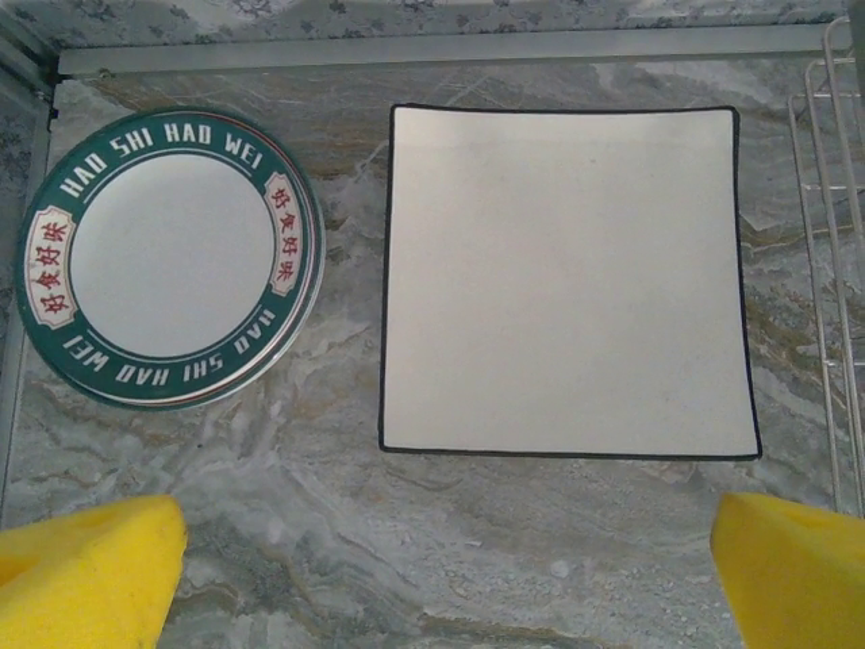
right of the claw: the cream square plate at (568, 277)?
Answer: Yep.
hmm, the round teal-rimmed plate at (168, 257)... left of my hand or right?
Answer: The answer is left.
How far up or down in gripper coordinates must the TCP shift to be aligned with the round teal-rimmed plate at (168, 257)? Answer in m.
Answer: Move the gripper 0.034m down.
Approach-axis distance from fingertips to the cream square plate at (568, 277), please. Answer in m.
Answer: 0.254m along the approach axis.
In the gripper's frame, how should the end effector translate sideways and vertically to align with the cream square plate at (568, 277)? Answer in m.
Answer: You'd move 0.079m right and 0.048m down.
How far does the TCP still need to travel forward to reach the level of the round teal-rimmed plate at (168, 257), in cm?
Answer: 24.9cm more.
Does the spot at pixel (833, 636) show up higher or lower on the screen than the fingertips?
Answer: In the camera image, the spot at pixel (833, 636) appears lower than the fingertips.
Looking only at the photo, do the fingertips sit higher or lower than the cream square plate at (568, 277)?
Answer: In the photo, the fingertips appear lower than the cream square plate at (568, 277).
